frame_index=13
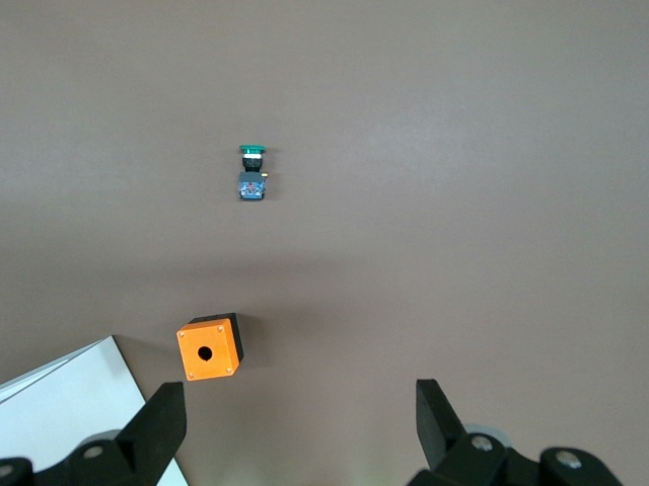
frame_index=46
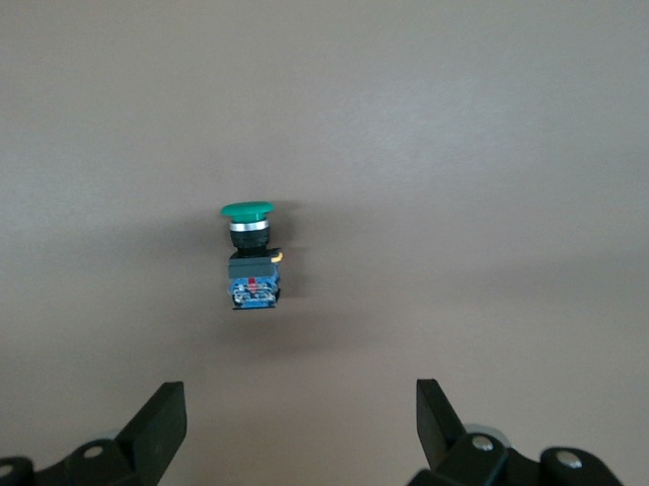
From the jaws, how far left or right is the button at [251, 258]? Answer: 0.04 meters to the left.
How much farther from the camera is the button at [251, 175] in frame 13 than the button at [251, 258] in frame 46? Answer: 0.29 meters.
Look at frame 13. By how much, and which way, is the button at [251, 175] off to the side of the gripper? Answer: 0.09 meters to the left.
